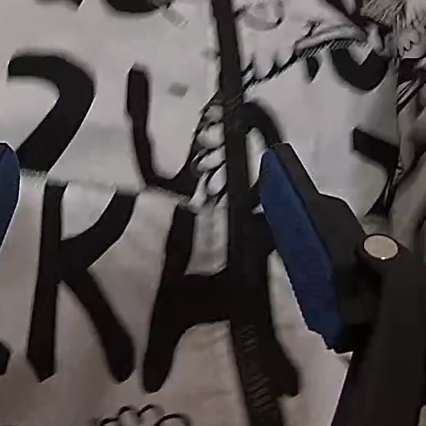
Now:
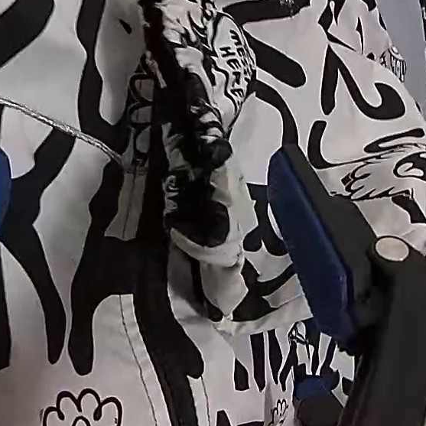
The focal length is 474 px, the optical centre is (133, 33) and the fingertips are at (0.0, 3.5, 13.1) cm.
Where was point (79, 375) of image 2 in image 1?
[145, 393]
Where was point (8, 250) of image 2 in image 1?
[69, 287]
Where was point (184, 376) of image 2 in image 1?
[275, 400]
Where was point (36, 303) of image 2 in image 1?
[90, 327]
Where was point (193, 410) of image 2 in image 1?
out of view
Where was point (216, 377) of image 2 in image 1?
[319, 397]
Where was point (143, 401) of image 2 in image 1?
[219, 420]
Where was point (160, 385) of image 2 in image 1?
[246, 408]
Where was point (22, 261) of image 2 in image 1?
[80, 295]
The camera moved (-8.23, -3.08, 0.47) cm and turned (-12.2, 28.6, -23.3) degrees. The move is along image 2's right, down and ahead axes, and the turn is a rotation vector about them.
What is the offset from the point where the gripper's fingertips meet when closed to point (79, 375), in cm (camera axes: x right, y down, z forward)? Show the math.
Match in image 1: (145, 393)
Lens distortion: large, but it has little effect on this depth
Corrected for the turn = (145, 393) rotated by (12.2, -28.6, 23.3) degrees = (-230, 231)
Shift in x = -230 - 79 = -309 px
Pixels from centre = -230 - 133 = -363 px
Depth = (focal length × move right - pixels from centre × move ahead) / shift = (474 × (-8.23) - (-363) × 0.47) / (-309) = (-3901.02 - (-170.61)) / (-309) = -3730.41 / (-309) = 12.1 cm
Right of the camera ≈ -1.7 cm
Down from the camera ≈ 10.9 cm
From the fingertips = (right, down, depth) - fingertips = (-1.7, 10.9, 12.1) - (0.0, 3.5, 13.1) = (-1.7, 7.4, -1.0) cm
If I closed now, would that point be between the fingertips? no
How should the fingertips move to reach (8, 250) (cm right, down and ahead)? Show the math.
Match in image 1: (69, 287)
Lens distortion: large, but it has little effect on this depth
Corrected for the turn = (69, 287) rotated by (12.2, -28.6, 23.3) degrees = (-292, 113)
Shift in x = -292 - 8 = -300 px
Pixels from centre = -292 - 133 = -425 px
Depth = (focal length × move right - pixels from centre × move ahead) / shift = (474 × (-8.23) - (-425) × 0.47) / (-300) = (-3901.02 - (-199.75)) / (-300) = -3701.27 / (-300) = 12.3 cm
Right of the camera ≈ -3.6 cm
Down from the camera ≈ 6.3 cm
From the fingertips = (right, down, depth) - fingertips = (-3.6, 6.3, 12.3) - (0.0, 3.5, 13.1) = (-3.6, 2.8, -0.8) cm
If I closed now, would that point be between the fingertips? no
